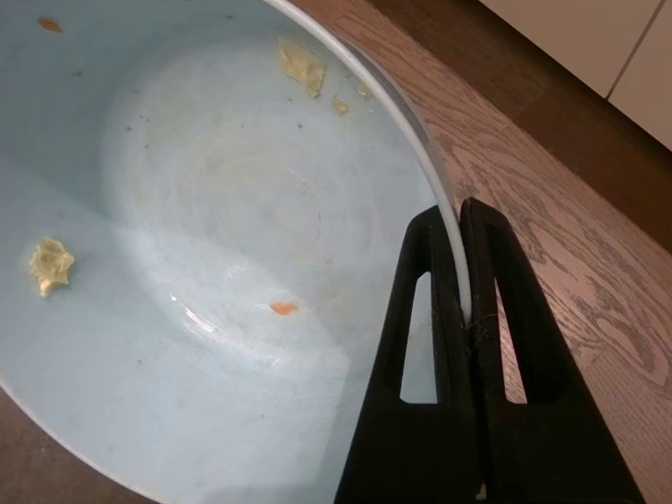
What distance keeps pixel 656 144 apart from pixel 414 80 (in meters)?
0.361

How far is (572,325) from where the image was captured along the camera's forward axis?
0.705 m

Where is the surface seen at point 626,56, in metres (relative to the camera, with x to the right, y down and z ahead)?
(0.323, -0.218, 0.602)

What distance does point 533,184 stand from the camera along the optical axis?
0.770 m

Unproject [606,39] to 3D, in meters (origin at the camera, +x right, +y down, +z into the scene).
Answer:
(0.303, -0.238, 0.610)

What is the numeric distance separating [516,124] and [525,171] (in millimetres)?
74

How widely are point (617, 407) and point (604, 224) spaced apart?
0.240 meters

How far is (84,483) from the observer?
0.692 meters

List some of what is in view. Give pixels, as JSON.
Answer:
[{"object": "bowl", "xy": [159, 224]}]

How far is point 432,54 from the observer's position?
0.854 meters

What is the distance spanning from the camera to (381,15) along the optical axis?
0.887 m

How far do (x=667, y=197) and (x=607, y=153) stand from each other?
0.102 m

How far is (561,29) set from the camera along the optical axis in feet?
2.152

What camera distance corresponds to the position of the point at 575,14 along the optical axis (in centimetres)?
61.9

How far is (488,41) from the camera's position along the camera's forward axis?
33.48 inches
